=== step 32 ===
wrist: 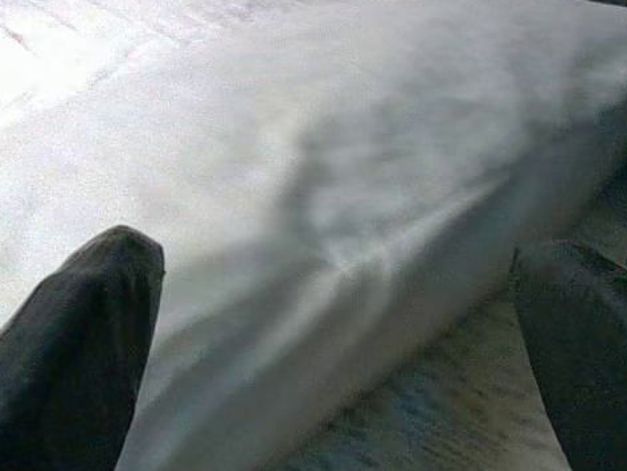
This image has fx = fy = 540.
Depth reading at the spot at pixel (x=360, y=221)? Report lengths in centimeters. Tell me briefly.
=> Somewhere near 24.2 cm.
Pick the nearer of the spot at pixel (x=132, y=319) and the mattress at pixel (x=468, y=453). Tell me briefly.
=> I'd say the spot at pixel (x=132, y=319).
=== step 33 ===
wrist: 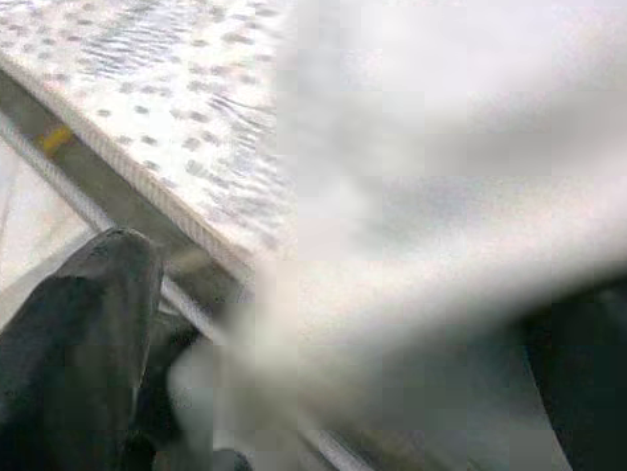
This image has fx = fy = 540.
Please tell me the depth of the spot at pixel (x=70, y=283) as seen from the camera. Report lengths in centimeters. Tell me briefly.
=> It's roughly 7.1 cm from the lens.
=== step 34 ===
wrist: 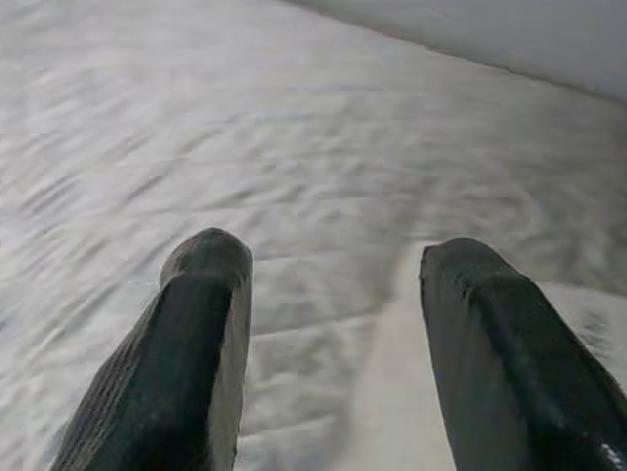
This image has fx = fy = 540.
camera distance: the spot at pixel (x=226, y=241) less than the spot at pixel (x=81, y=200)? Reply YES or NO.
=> YES
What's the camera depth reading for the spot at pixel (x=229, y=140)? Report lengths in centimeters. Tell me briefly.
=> It's roughly 75.6 cm from the lens.
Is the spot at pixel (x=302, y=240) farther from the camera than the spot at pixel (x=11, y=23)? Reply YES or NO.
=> NO
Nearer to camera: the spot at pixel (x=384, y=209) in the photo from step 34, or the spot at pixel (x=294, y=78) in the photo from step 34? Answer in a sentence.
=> The spot at pixel (x=384, y=209) in the photo from step 34 is closest.
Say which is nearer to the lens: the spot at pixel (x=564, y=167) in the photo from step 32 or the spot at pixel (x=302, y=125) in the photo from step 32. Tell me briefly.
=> the spot at pixel (x=302, y=125) in the photo from step 32
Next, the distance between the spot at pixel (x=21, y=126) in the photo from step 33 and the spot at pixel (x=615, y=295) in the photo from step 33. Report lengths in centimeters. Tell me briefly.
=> I'd say 38.7 cm.
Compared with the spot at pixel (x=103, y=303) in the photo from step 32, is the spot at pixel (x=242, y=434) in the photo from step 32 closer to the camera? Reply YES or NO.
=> NO
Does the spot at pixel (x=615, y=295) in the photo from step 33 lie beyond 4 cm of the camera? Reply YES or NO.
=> YES
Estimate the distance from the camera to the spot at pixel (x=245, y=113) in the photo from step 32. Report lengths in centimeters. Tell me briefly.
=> Looks like 27.0 cm.
